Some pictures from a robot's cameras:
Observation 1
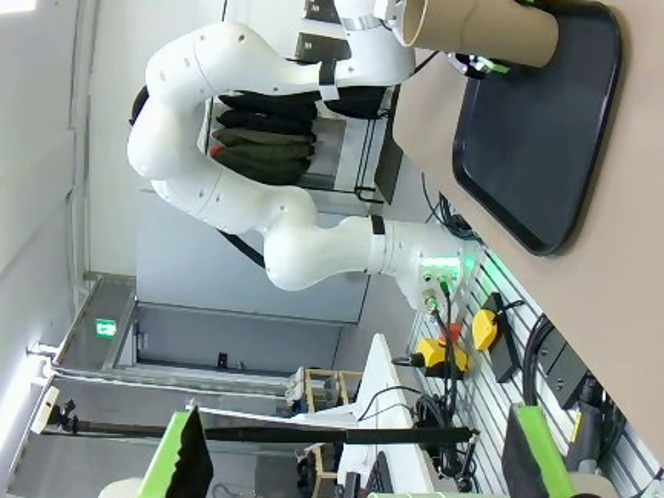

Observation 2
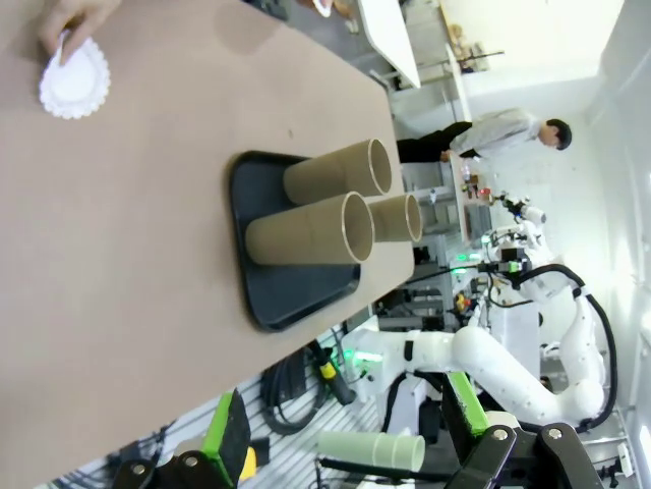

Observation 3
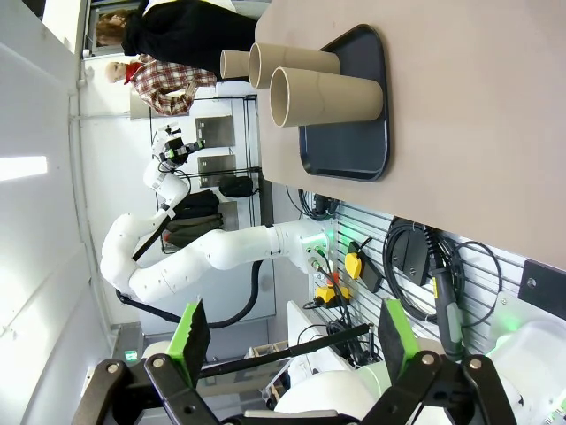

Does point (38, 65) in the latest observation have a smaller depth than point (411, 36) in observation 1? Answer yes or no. no
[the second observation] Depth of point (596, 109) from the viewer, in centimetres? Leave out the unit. 340.2
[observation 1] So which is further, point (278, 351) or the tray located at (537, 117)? point (278, 351)
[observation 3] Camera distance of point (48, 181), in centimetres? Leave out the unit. 261.9
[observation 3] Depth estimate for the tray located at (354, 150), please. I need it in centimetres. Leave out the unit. 55.2
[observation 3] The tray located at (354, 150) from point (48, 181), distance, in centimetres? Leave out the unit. 328.8
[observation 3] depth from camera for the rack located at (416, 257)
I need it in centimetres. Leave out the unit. 61.6
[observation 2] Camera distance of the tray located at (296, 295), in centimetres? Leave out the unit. 58.8
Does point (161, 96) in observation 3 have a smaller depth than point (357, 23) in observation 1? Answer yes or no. no
